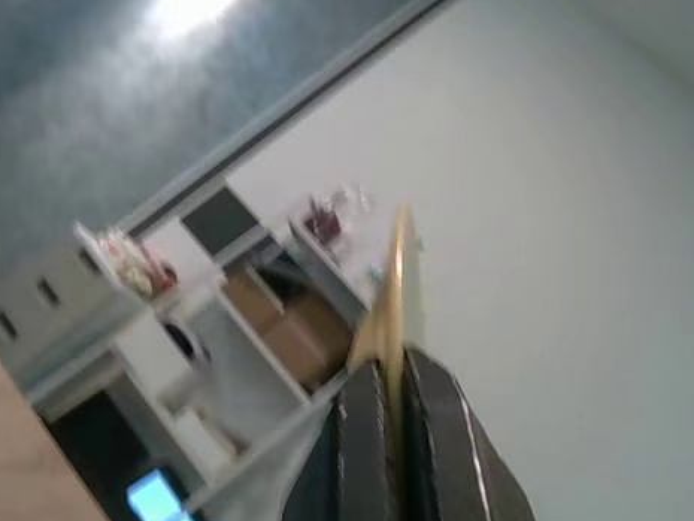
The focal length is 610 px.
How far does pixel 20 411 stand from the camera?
0.658 m

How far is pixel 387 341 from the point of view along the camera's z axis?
0.341ft

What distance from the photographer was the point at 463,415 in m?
0.084

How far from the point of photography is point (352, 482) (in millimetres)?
71
